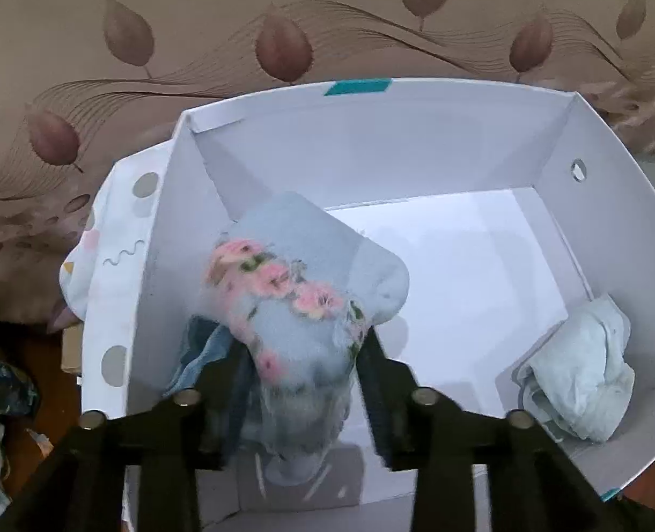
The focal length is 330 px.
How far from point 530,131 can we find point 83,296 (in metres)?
0.52

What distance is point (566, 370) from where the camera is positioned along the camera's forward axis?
0.488 ft

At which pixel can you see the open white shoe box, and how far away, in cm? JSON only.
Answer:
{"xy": [419, 110], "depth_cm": 19.2}

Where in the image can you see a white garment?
(580, 368)

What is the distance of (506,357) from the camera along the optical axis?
0.658ft

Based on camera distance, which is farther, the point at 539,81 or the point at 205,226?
the point at 539,81

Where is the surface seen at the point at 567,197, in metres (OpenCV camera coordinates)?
(0.207, -0.055, 0.225)

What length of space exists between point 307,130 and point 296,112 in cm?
1.5

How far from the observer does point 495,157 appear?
0.23 metres

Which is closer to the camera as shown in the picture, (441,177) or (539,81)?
(441,177)

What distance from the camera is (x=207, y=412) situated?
7.6 centimetres

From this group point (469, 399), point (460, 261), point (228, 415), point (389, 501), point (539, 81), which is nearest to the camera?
point (228, 415)

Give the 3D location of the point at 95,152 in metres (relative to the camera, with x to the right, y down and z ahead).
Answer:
(-0.285, -0.138, 0.317)

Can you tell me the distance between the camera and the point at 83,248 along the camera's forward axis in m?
0.33

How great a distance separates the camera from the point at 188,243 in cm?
16.4

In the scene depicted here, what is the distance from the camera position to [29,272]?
0.42m

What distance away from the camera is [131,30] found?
0.21m

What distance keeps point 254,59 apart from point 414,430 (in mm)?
347

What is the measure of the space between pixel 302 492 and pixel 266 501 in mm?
23
